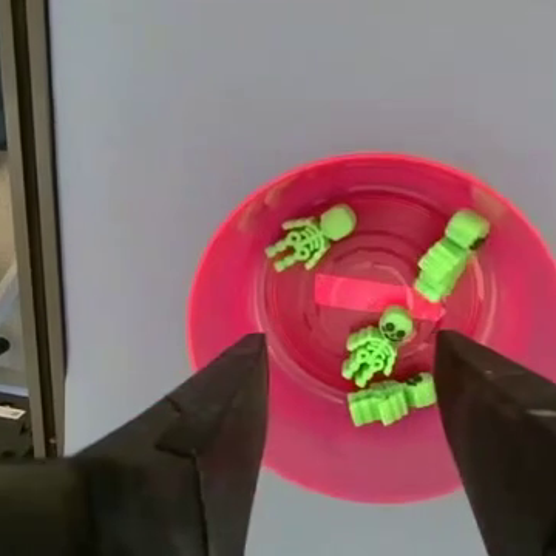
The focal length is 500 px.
the pink bowl seen at [229, 294] sideways distance from gripper ... 37 mm to the left.
the pink bowl seen at [229, 294] forward offset from the gripper tips along the gripper's pointing direction ... 72 mm.
